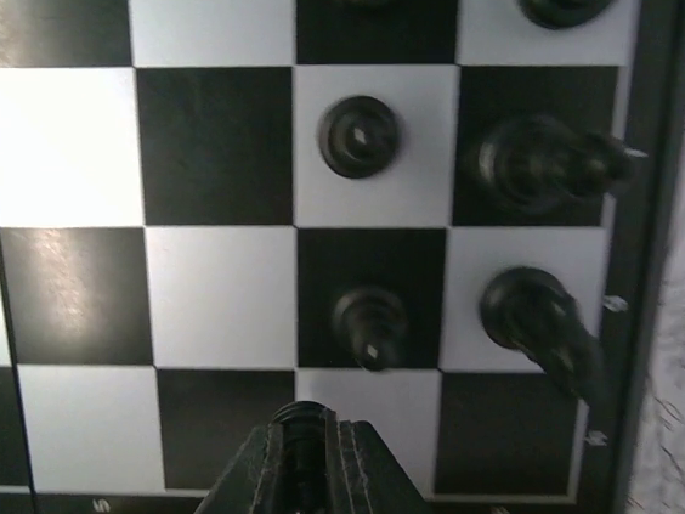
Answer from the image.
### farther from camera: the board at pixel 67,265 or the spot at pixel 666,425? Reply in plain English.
Of the board at pixel 67,265 and the spot at pixel 666,425, the more remote from the camera is the spot at pixel 666,425.

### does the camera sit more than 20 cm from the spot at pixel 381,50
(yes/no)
No.

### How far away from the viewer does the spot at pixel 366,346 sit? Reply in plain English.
From the lens, the spot at pixel 366,346 is about 9.1 cm away.

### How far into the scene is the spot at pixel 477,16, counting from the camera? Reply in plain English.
In this image, the depth of the spot at pixel 477,16 is roughly 10.1 cm.

